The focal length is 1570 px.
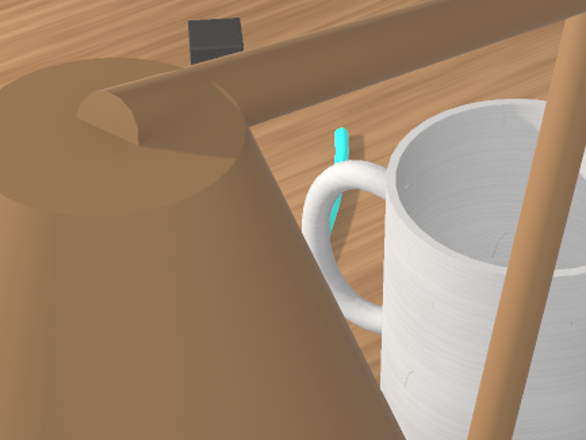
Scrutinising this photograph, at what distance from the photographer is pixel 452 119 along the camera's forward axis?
529mm

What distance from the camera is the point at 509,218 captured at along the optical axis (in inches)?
22.19

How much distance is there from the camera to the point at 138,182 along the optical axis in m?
0.22

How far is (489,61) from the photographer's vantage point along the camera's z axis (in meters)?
0.74

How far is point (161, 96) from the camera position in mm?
231

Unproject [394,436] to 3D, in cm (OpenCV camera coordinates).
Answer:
(1.7, 3.7, 26.9)

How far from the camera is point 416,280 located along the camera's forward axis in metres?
0.49

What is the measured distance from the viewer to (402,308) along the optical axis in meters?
0.51

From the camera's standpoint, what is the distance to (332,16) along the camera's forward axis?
77.4 centimetres

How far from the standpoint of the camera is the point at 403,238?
19.21 inches
